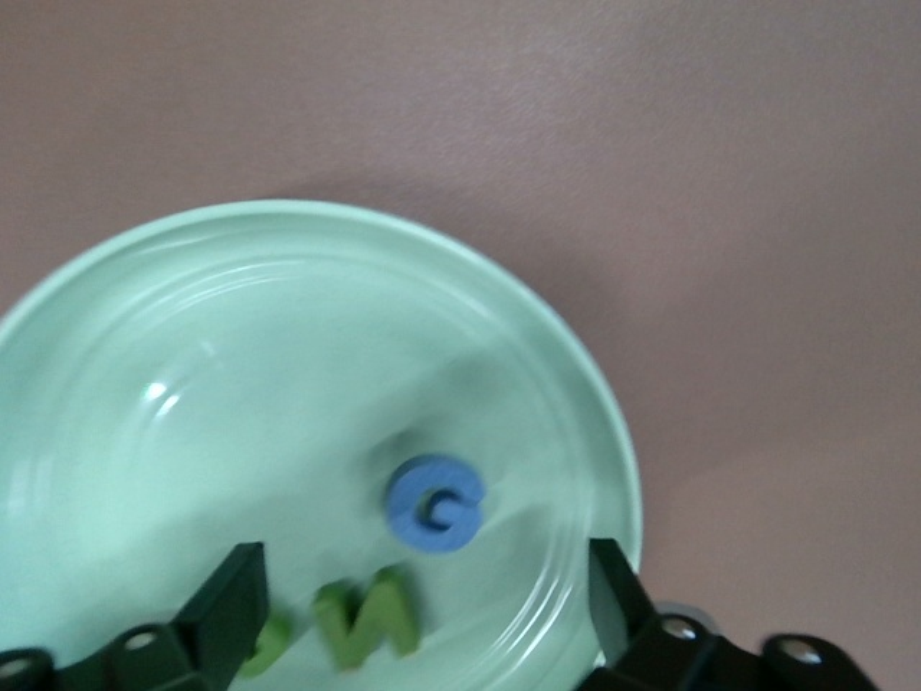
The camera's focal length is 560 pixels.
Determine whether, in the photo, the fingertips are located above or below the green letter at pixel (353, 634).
above
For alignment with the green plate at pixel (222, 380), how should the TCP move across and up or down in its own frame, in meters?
left: 0.062 m; up: 0.049 m
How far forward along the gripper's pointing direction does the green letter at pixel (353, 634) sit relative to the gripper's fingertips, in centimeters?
about 1.6 cm
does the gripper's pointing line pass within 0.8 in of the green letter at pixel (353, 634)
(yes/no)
no
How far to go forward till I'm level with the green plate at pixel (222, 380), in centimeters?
about 1.1 cm
